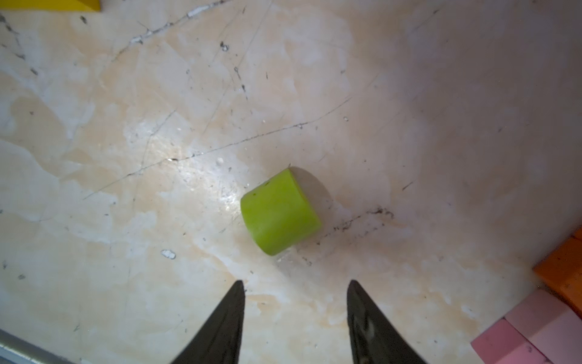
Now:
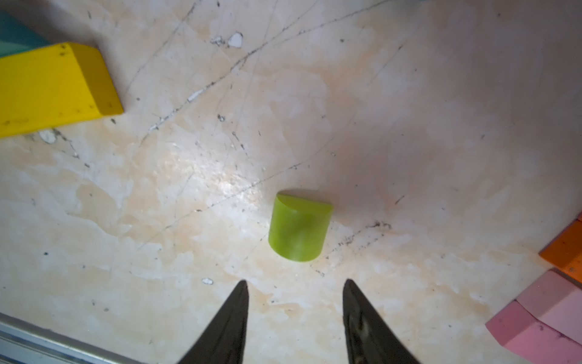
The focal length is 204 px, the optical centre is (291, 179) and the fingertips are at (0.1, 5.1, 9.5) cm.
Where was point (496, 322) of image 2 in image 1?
[483, 341]
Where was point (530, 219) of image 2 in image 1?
[529, 229]
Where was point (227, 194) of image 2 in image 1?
[214, 144]
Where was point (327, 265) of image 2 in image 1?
[316, 253]
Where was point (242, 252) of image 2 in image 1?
[219, 222]
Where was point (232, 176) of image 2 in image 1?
[225, 124]
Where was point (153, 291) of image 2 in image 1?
[93, 258]
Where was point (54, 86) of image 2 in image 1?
out of view
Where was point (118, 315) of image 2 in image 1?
[36, 286]
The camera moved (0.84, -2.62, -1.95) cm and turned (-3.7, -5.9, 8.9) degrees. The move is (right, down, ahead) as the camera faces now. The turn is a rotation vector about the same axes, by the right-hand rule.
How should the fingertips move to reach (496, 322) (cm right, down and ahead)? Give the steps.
Same point in image 1: (483, 341)
Lens distortion: small
Without the rotation = (483, 341) rotated by (3.7, 5.9, -8.9) degrees = (541, 303)
Disparity in x = 541 - 496 = 45 px
Pixels from centre = 541 - 291 = 250 px
Depth = (focal length * move right - pixels from centre * move ahead) / disparity = (204 * 0.84 - 250 * (-1.95)) / 45 = (171.36 - (-487.5)) / 45 = 658.86 / 45 = 14.6 cm
Right of the camera ≈ 14.7 cm
Down from the camera ≈ 9.5 cm
From the fingertips = (right, down, depth) - fingertips = (14.7, 9.5, 14.6) - (0.1, 5.1, 9.5) = (14.6, 4.4, 5.1) cm
Is that point where the fingertips would close? no
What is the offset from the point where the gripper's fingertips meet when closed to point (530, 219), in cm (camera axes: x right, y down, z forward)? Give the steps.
Same point in image 1: (529, 229)
Lens distortion: small
Without the rotation = (529, 229) rotated by (3.7, 5.9, -8.9) degrees = (588, 177)
Disparity in x = 588 - 530 = 58 px
Pixels from centre = 588 - 291 = 297 px
Depth = (focal length * move right - pixels from centre * move ahead) / disparity = (204 * 0.84 - 297 * (-1.95)) / 58 = (171.36 - (-579.15)) / 58 = 750.51 / 58 = 12.9 cm
Right of the camera ≈ 15.1 cm
Down from the camera ≈ 2.3 cm
From the fingertips = (right, down, depth) - fingertips = (15.1, 2.3, 12.9) - (0.1, 5.1, 9.5) = (15.0, -2.8, 3.4) cm
Is that point where the fingertips would close? no
